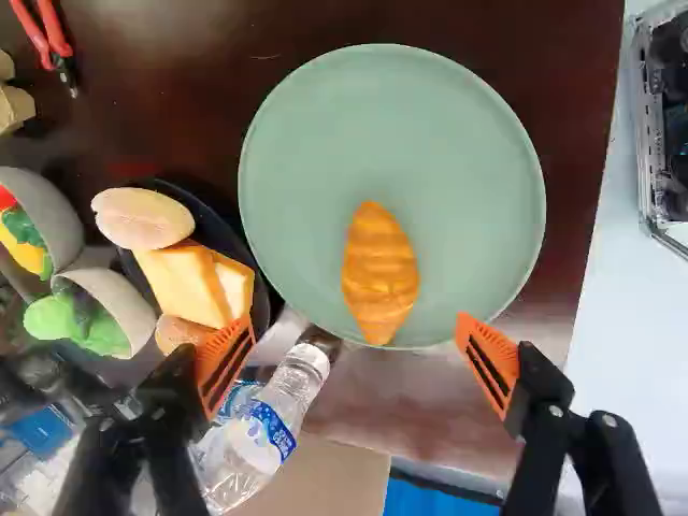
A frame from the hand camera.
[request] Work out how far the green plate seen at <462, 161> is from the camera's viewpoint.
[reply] 0.176 m
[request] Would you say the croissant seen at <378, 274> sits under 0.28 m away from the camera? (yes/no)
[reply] Yes
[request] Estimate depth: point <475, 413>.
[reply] 0.297 m
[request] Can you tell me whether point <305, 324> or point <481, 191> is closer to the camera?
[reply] Point <481, 191>
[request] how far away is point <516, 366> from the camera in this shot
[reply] 0.124 m
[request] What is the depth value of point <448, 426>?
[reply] 0.324 m
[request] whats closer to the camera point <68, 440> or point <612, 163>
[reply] Point <612, 163>
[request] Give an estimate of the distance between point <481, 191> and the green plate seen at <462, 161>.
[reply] 0.025 m
